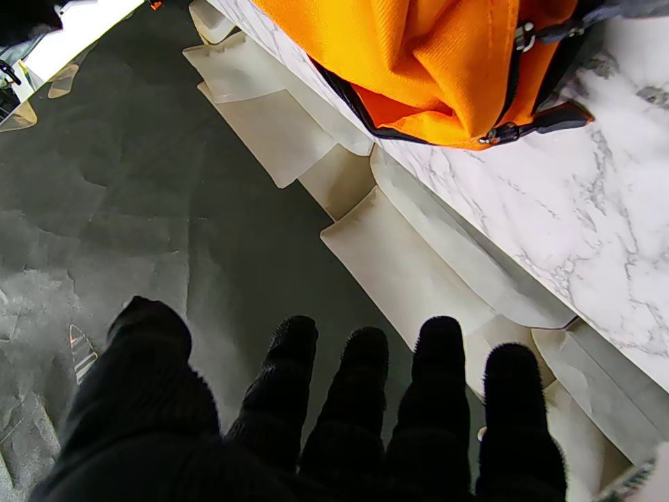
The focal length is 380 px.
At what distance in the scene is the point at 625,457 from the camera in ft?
1.71

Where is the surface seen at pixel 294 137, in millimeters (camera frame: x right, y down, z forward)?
(-83, -230, 788)

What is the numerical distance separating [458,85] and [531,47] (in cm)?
3.5

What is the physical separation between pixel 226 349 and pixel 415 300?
339mm

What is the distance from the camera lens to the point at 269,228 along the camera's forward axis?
72.6 centimetres

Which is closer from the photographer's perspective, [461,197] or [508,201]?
[508,201]

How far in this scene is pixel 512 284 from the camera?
59.7 cm

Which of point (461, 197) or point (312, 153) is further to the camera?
point (312, 153)

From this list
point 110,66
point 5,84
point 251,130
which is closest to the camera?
point 251,130

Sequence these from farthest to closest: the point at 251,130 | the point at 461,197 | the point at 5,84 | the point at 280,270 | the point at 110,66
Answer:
1. the point at 5,84
2. the point at 110,66
3. the point at 251,130
4. the point at 280,270
5. the point at 461,197

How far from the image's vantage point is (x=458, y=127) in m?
0.20

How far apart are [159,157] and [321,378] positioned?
0.56 metres

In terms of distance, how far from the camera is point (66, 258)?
790 millimetres

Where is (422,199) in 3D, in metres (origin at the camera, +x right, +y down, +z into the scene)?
(0.152, -0.089, 0.669)

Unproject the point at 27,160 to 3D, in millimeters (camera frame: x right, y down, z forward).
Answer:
(-739, -217, 900)

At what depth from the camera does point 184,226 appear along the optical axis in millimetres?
739

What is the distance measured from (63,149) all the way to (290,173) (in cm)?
56.6

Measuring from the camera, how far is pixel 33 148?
90.6 cm

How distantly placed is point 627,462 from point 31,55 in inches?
66.68

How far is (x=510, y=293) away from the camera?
0.60 meters

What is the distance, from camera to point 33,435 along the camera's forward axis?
2.320 feet

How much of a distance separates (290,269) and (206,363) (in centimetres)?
22.1
